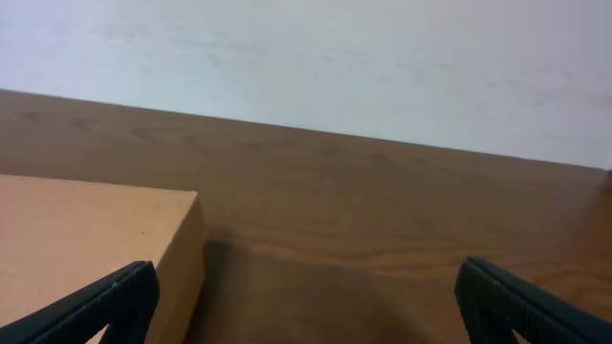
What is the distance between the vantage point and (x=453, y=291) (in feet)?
1.01

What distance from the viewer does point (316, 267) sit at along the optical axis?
318 millimetres

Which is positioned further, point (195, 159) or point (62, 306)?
point (195, 159)

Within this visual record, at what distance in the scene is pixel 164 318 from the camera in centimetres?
18.9

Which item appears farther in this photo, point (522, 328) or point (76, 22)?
point (76, 22)

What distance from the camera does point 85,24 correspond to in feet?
1.83

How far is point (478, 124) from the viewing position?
578mm

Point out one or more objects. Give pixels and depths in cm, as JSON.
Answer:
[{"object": "pale wall", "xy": [306, 57], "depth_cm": 54.6}]

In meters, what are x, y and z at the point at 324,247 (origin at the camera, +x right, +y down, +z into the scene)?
(0.024, 0.086, 0.344)

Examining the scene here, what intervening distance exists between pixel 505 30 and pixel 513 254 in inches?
14.18

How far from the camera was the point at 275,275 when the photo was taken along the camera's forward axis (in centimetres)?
30.5

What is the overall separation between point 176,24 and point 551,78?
65.5cm

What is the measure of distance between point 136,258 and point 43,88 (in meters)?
0.66

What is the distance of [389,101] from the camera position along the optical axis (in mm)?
571

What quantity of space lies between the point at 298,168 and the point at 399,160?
7.37 inches

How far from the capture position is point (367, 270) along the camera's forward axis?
0.32 m

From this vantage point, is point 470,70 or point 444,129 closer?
point 470,70

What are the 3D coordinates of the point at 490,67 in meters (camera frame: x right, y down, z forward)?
(0.319, -0.177, 0.526)
